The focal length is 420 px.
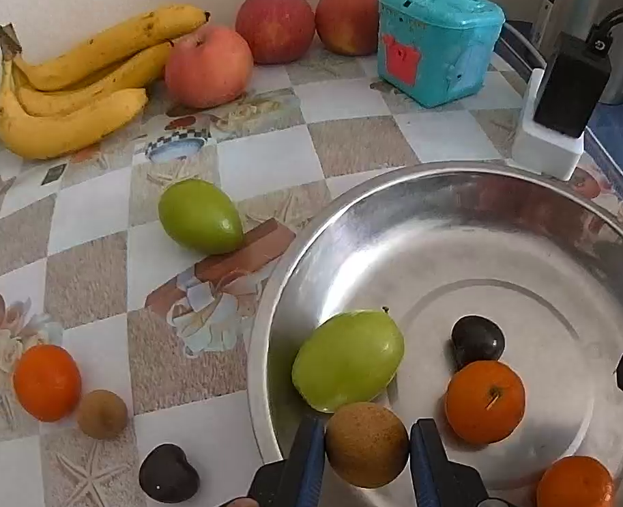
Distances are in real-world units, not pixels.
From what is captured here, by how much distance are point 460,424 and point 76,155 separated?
35.5 cm

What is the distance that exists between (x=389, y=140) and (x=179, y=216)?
0.159m

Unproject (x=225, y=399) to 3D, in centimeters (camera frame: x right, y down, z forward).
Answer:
(-4.4, 7.0, 19.5)

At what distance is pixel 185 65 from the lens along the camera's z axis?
0.979ft

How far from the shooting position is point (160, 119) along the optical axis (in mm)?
337

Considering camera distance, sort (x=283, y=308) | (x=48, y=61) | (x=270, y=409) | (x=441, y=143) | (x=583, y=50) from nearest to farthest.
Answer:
(x=270, y=409), (x=283, y=308), (x=583, y=50), (x=441, y=143), (x=48, y=61)

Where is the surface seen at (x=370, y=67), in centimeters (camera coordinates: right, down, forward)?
(5.0, -17.6, 36.3)

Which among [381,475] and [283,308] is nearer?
[381,475]

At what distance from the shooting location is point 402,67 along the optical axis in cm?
31.0

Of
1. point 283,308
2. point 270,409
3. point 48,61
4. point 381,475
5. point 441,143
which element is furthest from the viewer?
point 48,61

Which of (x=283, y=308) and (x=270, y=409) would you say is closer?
(x=270, y=409)

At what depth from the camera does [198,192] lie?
229mm

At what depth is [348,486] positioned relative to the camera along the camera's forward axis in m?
0.161

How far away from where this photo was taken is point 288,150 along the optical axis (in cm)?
29.2

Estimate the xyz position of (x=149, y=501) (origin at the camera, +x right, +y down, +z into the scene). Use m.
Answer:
(-0.083, 0.115, 0.167)

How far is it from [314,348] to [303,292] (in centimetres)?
3.5

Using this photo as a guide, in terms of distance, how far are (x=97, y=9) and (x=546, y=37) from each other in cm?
46.5

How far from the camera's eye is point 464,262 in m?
0.230

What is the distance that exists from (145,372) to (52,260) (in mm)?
121

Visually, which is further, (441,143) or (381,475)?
(441,143)

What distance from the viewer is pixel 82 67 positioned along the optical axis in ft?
1.066

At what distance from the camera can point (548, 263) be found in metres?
0.225

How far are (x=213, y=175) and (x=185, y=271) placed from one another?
7.7 cm
